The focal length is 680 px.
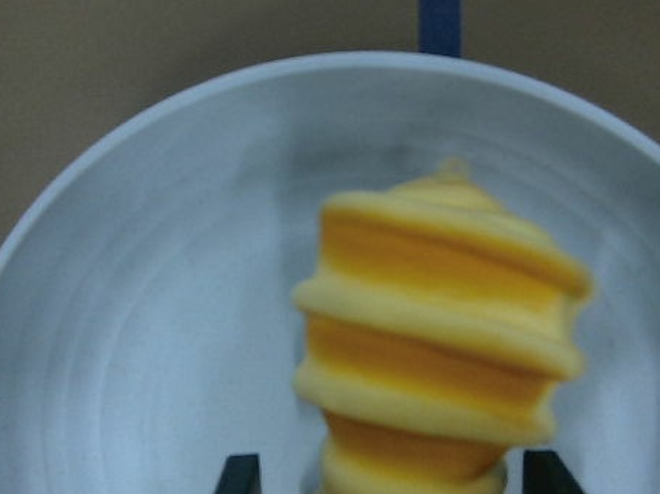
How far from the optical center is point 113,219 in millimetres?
158

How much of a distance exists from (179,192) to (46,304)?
0.042 meters

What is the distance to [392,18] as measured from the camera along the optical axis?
160 mm

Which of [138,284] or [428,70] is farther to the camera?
[138,284]

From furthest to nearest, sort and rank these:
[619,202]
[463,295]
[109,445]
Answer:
[109,445], [619,202], [463,295]

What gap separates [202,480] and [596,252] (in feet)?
0.395

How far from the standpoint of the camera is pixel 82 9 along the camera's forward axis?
167 millimetres

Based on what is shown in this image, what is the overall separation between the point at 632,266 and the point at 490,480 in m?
0.065

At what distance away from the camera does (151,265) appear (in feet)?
0.563

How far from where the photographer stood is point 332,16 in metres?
0.161

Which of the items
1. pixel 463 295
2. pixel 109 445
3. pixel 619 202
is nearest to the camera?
pixel 463 295

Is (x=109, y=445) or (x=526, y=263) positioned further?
(x=109, y=445)

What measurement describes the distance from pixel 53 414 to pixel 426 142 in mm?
118

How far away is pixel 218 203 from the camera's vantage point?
0.544 ft

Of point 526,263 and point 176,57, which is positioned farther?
point 176,57

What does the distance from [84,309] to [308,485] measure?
0.075 metres

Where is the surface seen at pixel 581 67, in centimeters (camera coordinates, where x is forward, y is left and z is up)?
(15.8, -6.0, 4.2)

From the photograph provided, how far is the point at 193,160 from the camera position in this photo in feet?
0.507

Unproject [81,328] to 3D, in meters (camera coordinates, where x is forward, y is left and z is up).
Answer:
(0.173, 0.063, -0.020)

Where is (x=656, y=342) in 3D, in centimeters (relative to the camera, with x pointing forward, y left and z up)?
(16.5, -8.0, -2.4)

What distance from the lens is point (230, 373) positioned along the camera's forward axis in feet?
0.593

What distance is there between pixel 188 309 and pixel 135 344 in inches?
0.67

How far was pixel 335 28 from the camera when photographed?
16.2cm
